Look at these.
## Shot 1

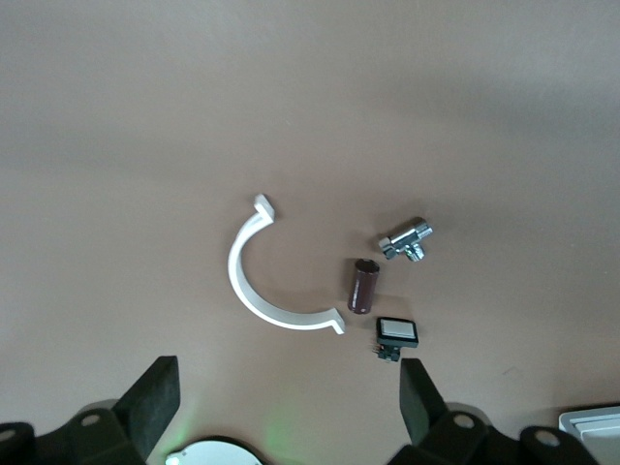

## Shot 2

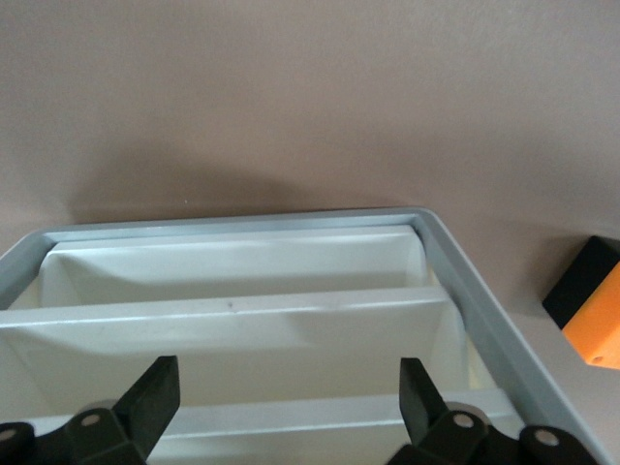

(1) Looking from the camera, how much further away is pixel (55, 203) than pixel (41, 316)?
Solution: Around 6.8 centimetres deeper.
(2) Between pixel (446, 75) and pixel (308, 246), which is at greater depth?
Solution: It would be pixel (308, 246).
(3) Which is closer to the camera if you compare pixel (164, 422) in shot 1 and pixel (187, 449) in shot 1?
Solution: Should be pixel (164, 422) in shot 1.
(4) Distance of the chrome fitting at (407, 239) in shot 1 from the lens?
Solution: Roughly 41.1 centimetres from the viewpoint.
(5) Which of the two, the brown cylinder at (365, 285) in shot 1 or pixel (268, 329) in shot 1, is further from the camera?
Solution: Pixel (268, 329) in shot 1, by depth.
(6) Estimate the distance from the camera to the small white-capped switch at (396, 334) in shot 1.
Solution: That's 46.1 centimetres.
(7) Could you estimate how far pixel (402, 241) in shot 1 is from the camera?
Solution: It's 41.3 centimetres away.
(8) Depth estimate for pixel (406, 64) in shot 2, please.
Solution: The camera is 22.3 centimetres from pixel (406, 64) in shot 2.
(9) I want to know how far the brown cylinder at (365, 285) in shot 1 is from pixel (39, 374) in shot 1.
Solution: It's about 52.9 centimetres.
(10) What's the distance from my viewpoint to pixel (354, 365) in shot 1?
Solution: It's 52.6 centimetres away.
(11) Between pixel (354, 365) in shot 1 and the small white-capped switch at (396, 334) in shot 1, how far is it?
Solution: Estimated: 10.0 centimetres.
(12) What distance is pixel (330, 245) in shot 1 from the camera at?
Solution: Roughly 44.0 centimetres from the viewpoint.
